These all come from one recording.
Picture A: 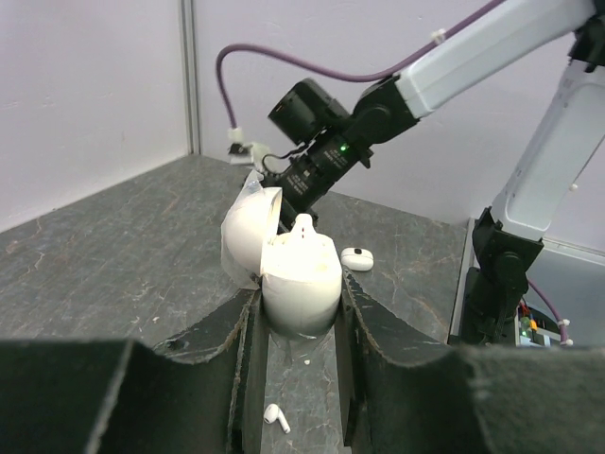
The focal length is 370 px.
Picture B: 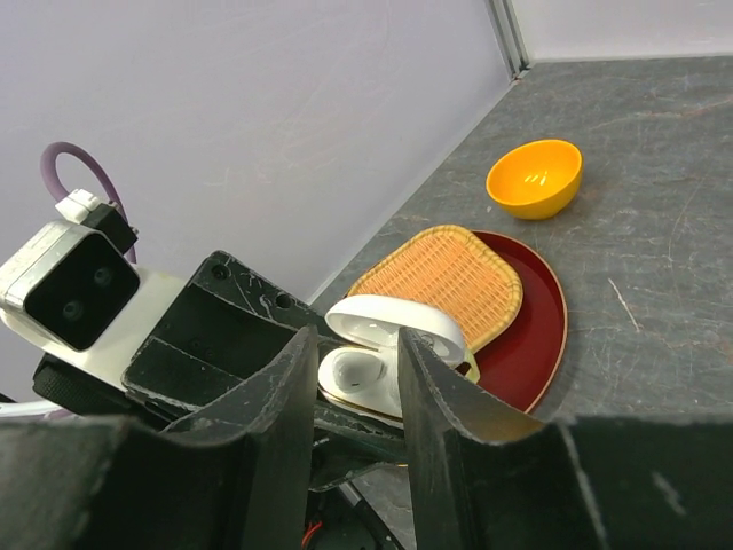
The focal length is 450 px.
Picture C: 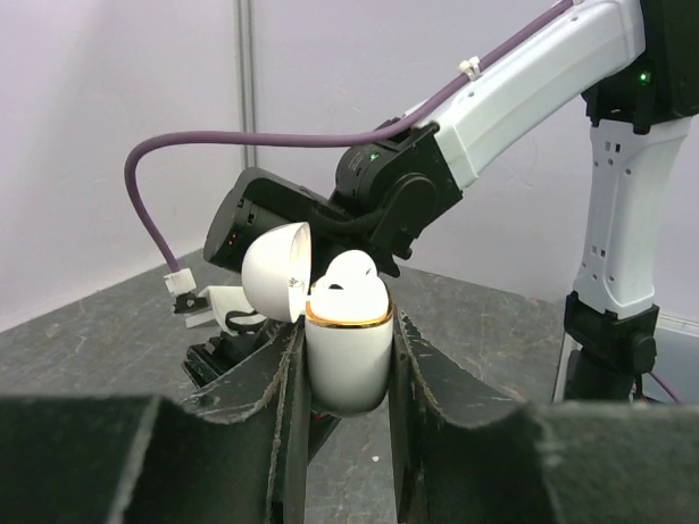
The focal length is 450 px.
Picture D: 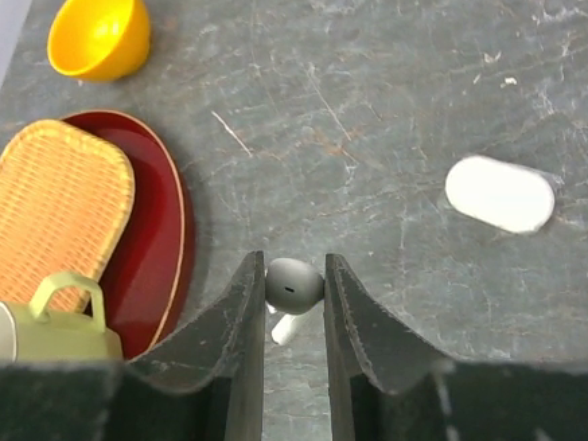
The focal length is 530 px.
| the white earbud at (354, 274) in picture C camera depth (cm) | 12.2 |
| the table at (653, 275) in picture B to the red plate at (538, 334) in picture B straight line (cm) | 12.4 |
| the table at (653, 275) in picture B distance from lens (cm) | 44.0 |
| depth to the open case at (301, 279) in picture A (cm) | 10.1 |
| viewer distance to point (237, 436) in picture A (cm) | 7.1 |
